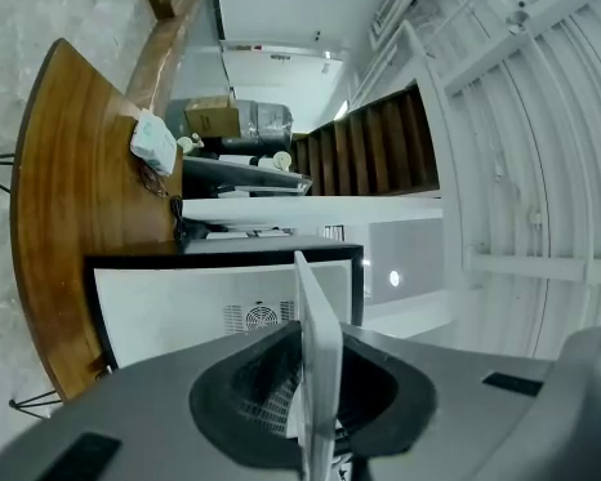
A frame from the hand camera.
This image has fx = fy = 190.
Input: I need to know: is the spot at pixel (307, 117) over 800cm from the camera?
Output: no
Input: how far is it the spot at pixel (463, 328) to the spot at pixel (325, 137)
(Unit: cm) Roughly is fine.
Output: Around 296cm.
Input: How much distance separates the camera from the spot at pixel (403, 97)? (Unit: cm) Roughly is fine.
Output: 184cm from the camera.
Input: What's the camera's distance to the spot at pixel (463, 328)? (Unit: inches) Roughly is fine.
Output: Approximately 55in.
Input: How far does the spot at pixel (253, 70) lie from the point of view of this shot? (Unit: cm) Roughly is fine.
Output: The spot at pixel (253, 70) sits about 261cm away.
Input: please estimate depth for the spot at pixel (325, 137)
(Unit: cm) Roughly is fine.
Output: Looks like 274cm.
